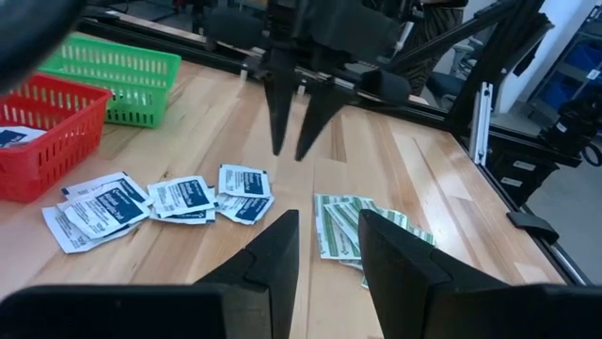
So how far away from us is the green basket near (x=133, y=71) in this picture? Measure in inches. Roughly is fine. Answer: 15 inches, roughly.
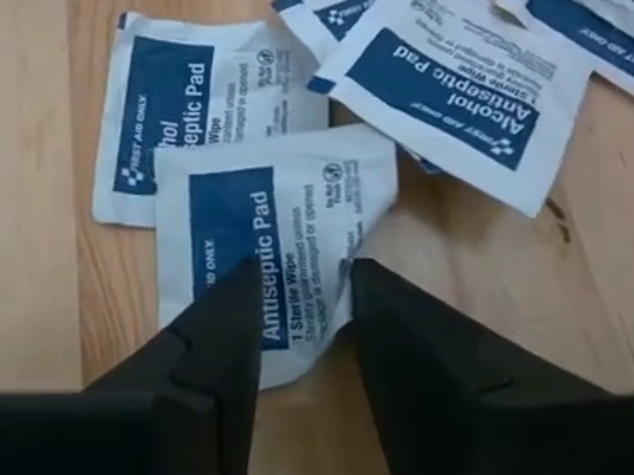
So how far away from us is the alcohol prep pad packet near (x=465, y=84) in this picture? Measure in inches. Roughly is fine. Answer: 4 inches, roughly.
